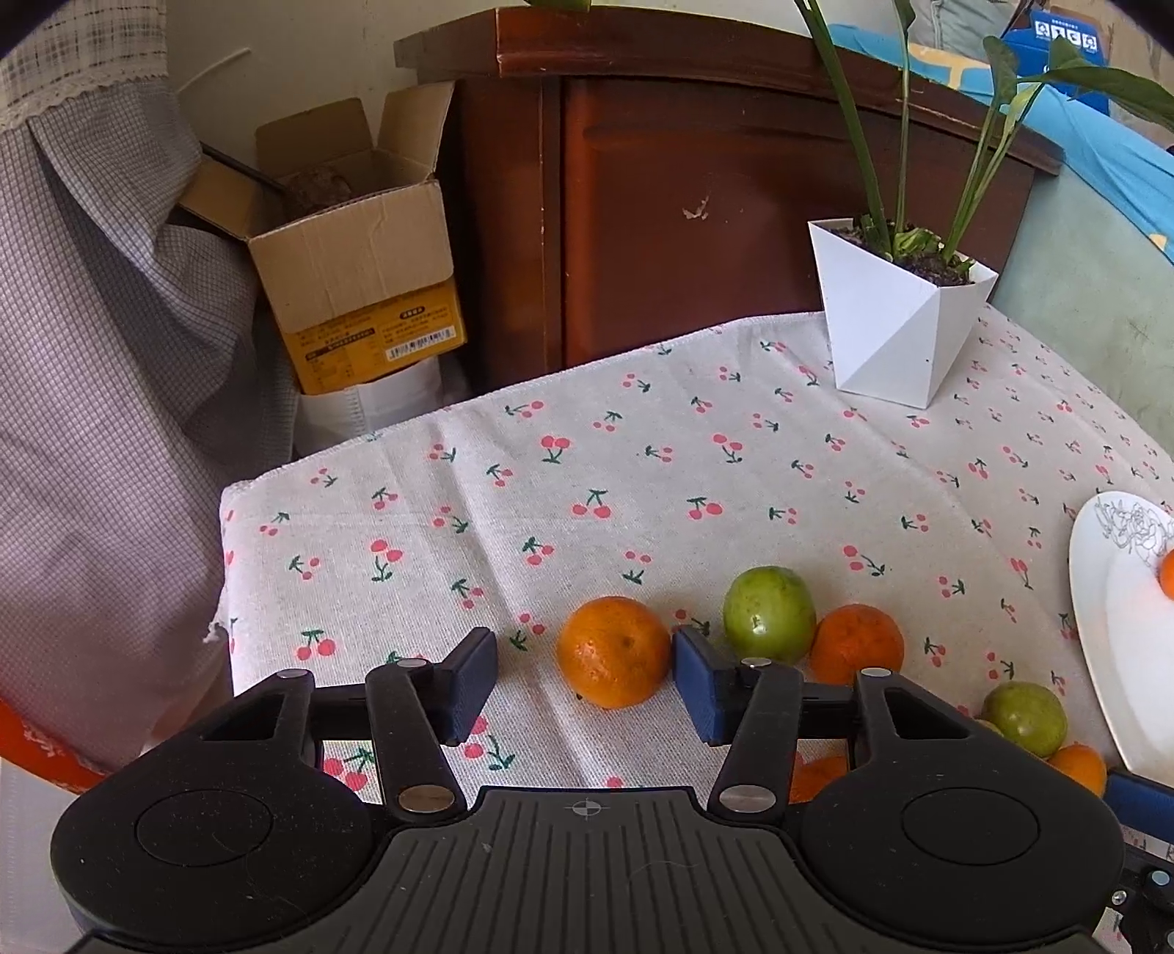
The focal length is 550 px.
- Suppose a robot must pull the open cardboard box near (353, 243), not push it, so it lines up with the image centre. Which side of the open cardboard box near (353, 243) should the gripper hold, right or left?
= right
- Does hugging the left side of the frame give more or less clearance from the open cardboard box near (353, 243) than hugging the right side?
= less
